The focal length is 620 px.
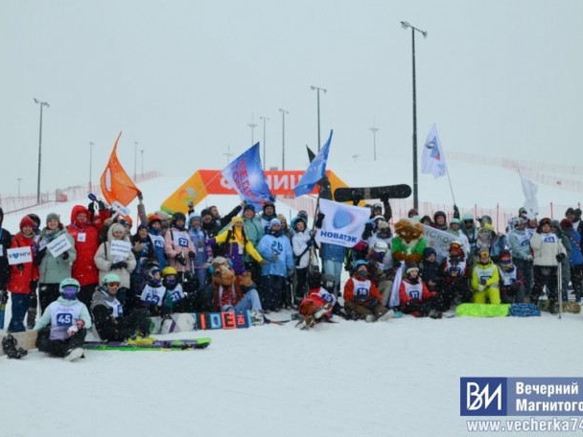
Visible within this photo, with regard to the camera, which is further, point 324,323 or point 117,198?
point 117,198

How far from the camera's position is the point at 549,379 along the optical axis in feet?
22.5

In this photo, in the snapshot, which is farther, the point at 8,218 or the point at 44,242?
the point at 8,218

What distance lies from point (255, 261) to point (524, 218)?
5143 mm

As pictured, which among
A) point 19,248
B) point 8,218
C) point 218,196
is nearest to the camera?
point 19,248

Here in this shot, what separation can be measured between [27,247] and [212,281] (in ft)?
9.82

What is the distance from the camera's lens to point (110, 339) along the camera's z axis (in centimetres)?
830

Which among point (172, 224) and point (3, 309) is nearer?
point (3, 309)

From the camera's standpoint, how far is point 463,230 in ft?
38.4

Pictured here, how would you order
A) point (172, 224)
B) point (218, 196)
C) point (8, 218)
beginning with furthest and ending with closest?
point (218, 196), point (8, 218), point (172, 224)

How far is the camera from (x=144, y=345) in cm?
807

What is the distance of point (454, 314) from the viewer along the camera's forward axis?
1054cm

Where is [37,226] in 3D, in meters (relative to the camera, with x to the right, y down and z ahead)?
(-3.96, 0.13, 9.66)

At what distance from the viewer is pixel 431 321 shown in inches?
394

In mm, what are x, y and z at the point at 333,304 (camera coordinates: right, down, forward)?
(682, 1402, 10110)

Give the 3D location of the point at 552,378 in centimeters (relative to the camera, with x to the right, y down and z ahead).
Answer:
(293, 179, 694)

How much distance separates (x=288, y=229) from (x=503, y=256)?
3.87 metres

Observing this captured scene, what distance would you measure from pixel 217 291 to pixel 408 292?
127 inches

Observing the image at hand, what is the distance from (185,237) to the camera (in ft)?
34.2

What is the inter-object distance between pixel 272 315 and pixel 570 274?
6066mm

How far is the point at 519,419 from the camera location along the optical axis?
5886 millimetres

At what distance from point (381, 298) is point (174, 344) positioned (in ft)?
12.4

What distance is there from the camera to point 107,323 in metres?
8.25
